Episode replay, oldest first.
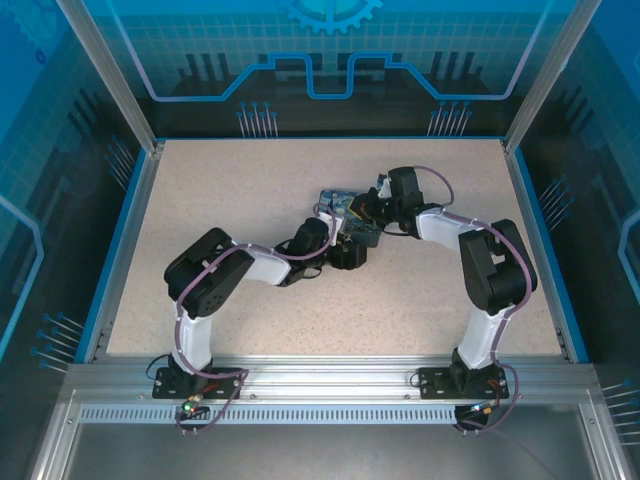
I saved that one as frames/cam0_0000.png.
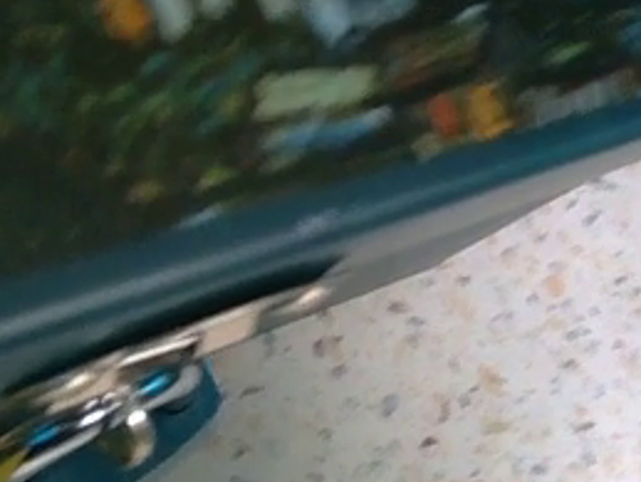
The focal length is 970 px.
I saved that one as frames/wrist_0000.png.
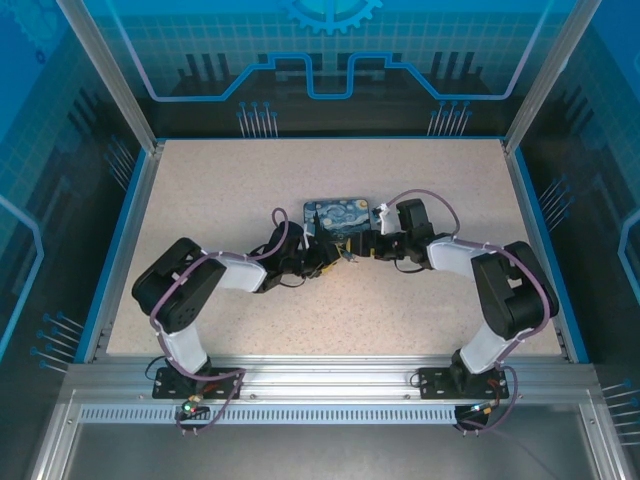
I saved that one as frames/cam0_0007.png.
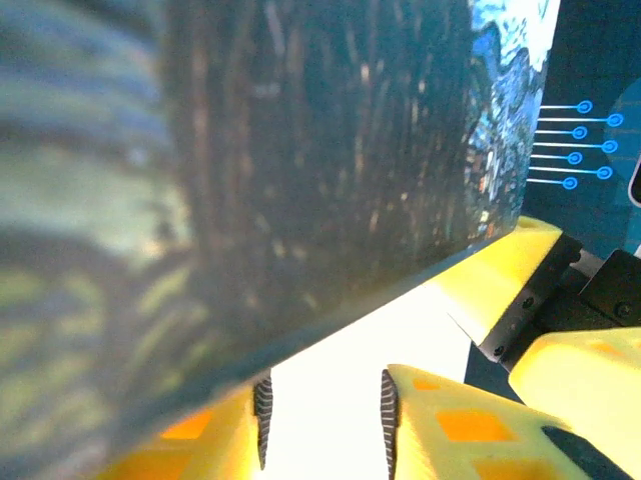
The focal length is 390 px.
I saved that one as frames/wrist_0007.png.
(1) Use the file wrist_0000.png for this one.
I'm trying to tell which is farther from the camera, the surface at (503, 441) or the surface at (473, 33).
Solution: The surface at (503, 441) is further away.
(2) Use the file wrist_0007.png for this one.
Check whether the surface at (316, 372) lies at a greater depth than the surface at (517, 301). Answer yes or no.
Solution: Yes.
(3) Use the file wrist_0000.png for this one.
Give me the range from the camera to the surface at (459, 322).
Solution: I'd say 6.0 inches.
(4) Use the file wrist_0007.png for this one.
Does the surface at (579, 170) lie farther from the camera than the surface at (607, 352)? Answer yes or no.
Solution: Yes.
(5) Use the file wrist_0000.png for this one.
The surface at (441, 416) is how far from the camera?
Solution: About 5.7 inches.
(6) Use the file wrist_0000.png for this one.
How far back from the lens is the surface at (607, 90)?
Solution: Maybe 2.5 inches.
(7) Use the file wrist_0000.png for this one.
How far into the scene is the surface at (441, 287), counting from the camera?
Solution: Close to 6.0 inches.
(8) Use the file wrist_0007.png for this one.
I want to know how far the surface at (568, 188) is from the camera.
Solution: 22.4 inches or so.
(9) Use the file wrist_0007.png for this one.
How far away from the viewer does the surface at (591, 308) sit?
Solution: That's 6.0 inches.
